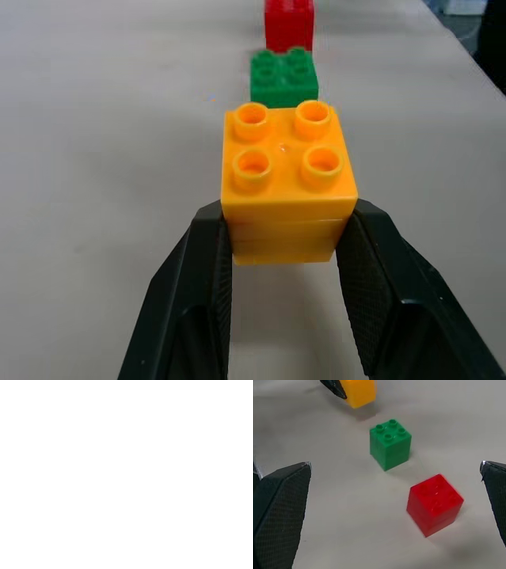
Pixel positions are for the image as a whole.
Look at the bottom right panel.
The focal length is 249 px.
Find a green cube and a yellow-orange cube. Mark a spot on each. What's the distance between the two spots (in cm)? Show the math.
Green cube: at (390, 444), depth ≈ 22.9 cm
Yellow-orange cube: at (355, 383), depth ≈ 26.1 cm
Gap across the image ≈ 7.3 cm
Depth gap = 26.1 - 22.9 = 3.2 cm
Total distance = sqrt(gap across the image^2 + depth gap^2) = sqrt(7.3^2 + 3.2^2) = 8.0 cm
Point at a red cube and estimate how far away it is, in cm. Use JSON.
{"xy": [433, 502], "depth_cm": 18.5}
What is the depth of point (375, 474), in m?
0.248
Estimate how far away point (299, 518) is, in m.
0.086
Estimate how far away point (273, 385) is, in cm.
36.3
